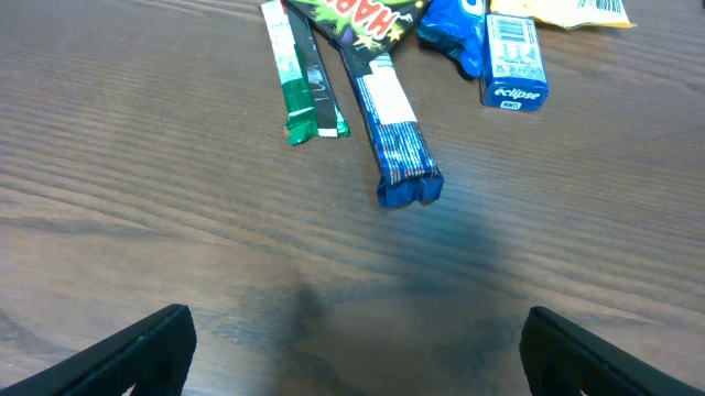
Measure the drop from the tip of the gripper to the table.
around 8.1 cm
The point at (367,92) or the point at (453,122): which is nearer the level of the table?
the point at (453,122)
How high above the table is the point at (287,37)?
around 2.3 cm
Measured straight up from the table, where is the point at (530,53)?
around 2.2 cm
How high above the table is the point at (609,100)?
around 0.0 cm
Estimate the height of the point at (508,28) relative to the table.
around 2.3 cm
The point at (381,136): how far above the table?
around 2.0 cm
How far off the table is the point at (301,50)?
around 2.0 cm
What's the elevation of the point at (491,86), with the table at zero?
around 1.6 cm
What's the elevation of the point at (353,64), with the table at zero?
around 2.0 cm
